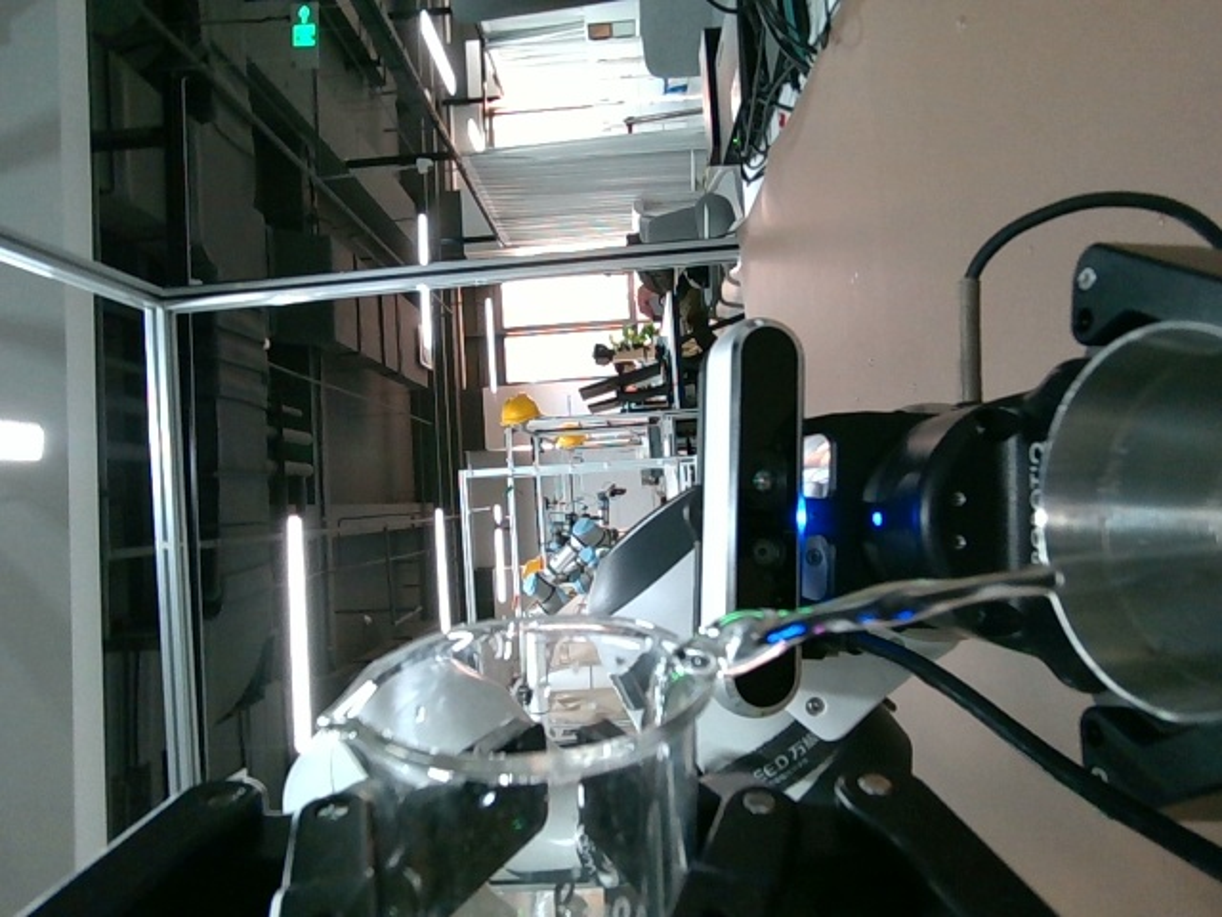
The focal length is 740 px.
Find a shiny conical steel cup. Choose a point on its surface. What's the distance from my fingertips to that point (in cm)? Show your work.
Where the fingertips would meet: at (566, 731), depth ≈ 16.4 cm
Shiny conical steel cup: at (1131, 495), depth ≈ 15.6 cm
Forward = object depth − fingertip depth = 15.6 − 16.4 = -0.8 cm
Right of the fingertips ≈ 12.1 cm
Down from the fingertips ≈ -5.2 cm
Straight-line distance = √(forward² + right² + down²) = √((-0.8)² + 12.1² + (-5.2)²) = 13.2 cm
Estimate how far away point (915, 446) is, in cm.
21.0
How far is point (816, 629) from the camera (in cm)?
18.1
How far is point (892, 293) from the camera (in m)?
0.661
